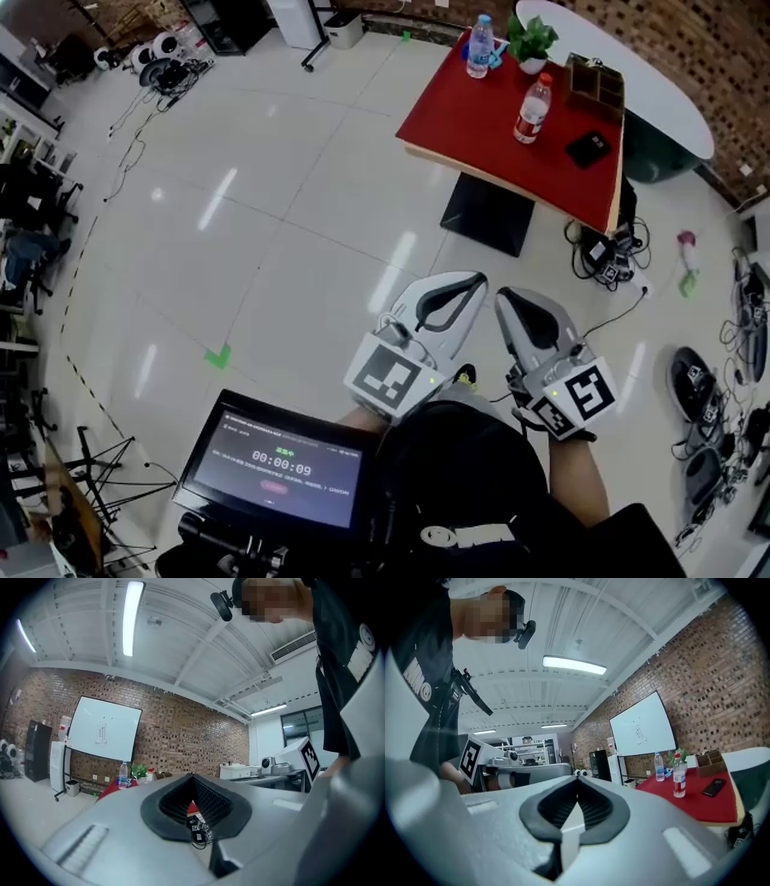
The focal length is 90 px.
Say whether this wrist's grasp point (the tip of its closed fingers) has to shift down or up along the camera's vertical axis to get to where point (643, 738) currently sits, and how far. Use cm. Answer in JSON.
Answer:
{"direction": "down", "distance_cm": 6.7}

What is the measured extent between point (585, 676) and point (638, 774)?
2783 millimetres

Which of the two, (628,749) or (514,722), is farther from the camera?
(514,722)

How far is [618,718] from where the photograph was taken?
1896mm

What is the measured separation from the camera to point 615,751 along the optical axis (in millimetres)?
1917

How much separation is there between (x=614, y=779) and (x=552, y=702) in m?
3.124

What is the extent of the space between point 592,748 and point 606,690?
2.193m

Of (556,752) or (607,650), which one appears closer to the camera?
(607,650)

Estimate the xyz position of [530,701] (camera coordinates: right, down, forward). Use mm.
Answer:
(-1598, -1011, 2795)

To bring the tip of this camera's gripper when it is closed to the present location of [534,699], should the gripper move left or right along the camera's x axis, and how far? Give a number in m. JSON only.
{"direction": "left", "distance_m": 1.418}

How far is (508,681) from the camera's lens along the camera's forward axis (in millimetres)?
1750

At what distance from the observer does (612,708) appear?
8.071ft

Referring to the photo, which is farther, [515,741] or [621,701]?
[515,741]

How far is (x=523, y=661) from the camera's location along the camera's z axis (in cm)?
140.2

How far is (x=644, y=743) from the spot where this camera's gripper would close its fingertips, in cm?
170.5

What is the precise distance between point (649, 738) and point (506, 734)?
5.684m

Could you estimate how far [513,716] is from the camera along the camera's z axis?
3.402 metres

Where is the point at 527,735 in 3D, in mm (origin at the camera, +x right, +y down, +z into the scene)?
(-2716, 210, 4487)

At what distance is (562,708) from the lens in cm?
353.2

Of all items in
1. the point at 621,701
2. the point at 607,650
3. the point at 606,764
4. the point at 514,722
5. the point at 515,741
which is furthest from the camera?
the point at 515,741

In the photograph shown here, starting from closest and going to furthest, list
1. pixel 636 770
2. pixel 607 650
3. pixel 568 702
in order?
1. pixel 607 650
2. pixel 636 770
3. pixel 568 702

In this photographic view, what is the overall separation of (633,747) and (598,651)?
2.093 m

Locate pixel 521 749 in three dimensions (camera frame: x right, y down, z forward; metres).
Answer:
(-3.739, 1.211, 5.355)

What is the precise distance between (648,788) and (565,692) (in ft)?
9.587

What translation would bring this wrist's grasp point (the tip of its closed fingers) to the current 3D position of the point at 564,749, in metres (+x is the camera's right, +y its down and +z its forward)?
(-0.950, 1.255, 6.230)

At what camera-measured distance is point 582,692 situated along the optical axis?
9.445 feet

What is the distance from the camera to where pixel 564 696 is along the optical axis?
9.684ft
